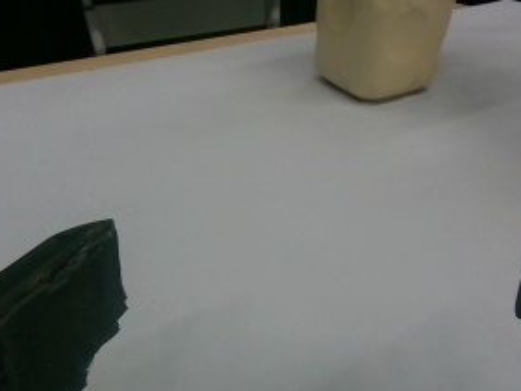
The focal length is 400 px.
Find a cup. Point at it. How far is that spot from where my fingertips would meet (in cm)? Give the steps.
Where the fingertips would meet: at (316, 249), depth: about 11.4 cm
Cup: at (381, 47), depth: about 28.5 cm
Ahead = object depth - fingertip depth = 28.5 - 11.4 = 17.1 cm
Right of the fingertips: about 6.1 cm
Down from the fingertips: about -13.2 cm
Total distance = sqrt(ahead^2 + right^2 + down^2) = sqrt(17.1^2 + 6.1^2 + (-13.2)^2) = 22.4 cm
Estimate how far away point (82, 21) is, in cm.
143.9
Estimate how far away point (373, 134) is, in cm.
27.9
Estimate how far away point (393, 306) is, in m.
0.168
